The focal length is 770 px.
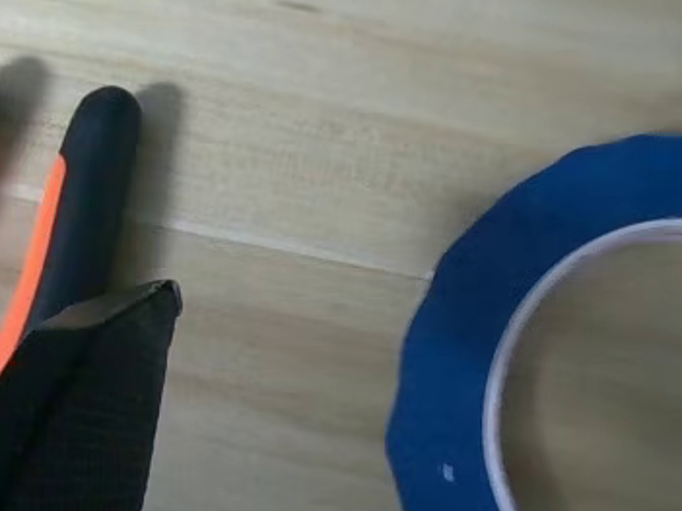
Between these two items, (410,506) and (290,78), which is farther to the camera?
(290,78)

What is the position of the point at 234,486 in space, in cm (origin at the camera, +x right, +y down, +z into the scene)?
(-2.1, 4.6, 15.4)

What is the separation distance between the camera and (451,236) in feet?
0.53

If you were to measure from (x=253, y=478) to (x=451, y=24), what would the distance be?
109 millimetres

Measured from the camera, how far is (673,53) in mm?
168

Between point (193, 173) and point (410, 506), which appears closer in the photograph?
point (410, 506)

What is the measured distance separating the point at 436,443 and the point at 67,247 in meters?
0.08

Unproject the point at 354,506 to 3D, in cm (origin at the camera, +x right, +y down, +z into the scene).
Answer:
(0.3, 4.9, 15.1)

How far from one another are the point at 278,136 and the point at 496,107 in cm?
4.9

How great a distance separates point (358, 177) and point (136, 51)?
0.06m

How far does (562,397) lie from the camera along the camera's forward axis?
0.495 ft

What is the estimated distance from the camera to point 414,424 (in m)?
0.15

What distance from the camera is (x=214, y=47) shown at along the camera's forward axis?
179 mm

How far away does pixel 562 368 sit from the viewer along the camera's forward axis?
0.500 feet

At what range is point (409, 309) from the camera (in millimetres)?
159

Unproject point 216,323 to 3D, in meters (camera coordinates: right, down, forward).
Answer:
(-0.026, 0.014, 0.163)

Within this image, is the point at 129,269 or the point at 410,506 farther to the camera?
the point at 129,269

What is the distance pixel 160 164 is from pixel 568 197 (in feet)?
0.29

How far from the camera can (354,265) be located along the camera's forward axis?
0.535ft

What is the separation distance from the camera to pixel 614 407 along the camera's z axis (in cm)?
14.9
